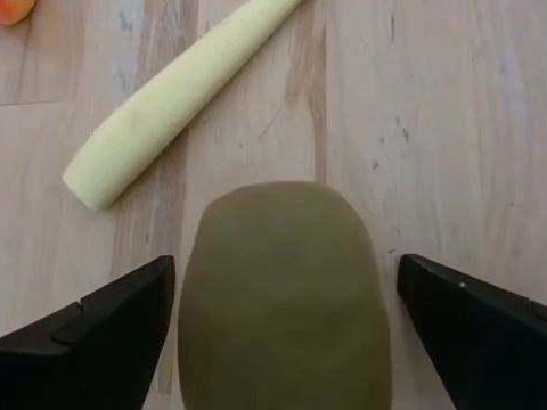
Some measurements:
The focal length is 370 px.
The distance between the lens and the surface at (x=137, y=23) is 13.8cm.
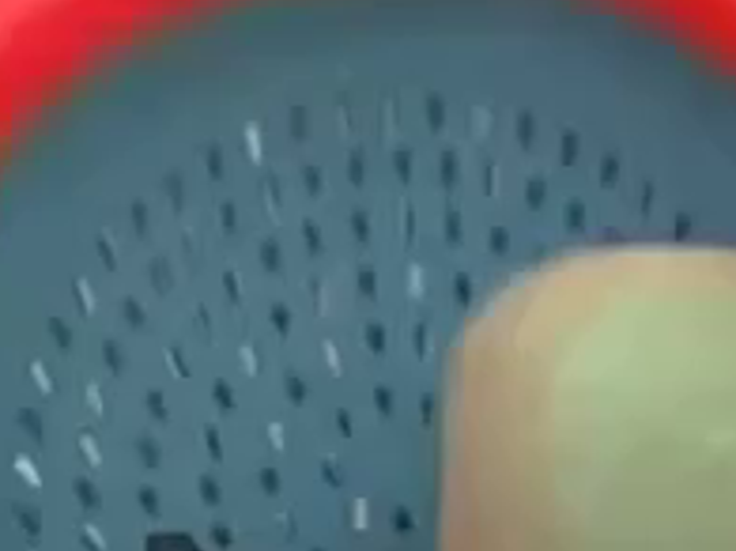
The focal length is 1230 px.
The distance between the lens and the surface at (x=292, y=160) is 17.8cm.
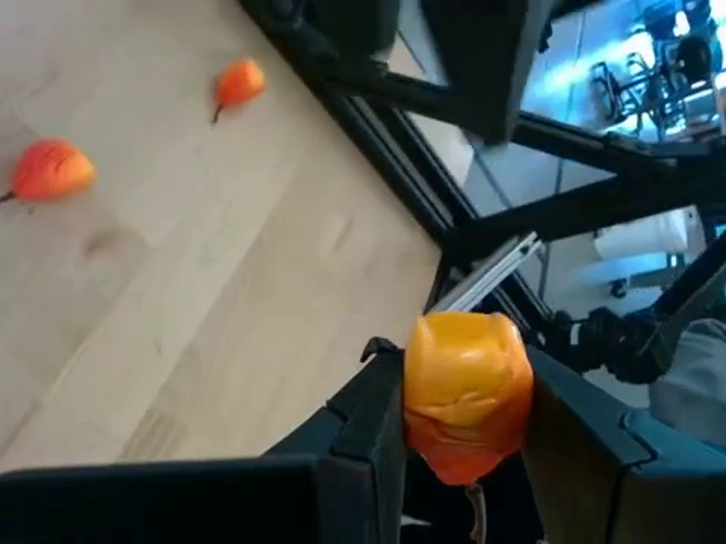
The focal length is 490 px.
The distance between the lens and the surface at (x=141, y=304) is 28.8cm.
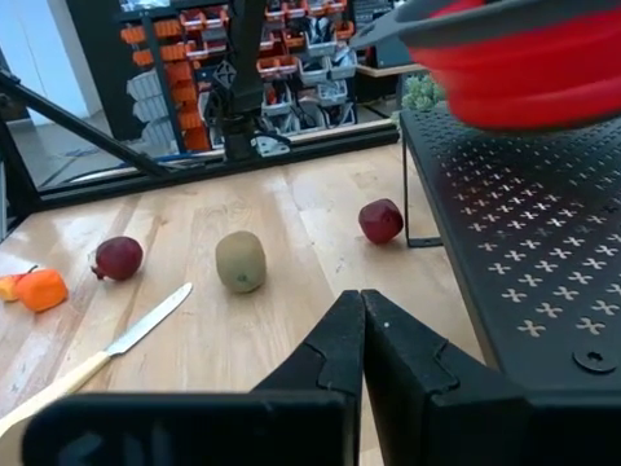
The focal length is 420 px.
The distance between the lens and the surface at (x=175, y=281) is 44.0cm.
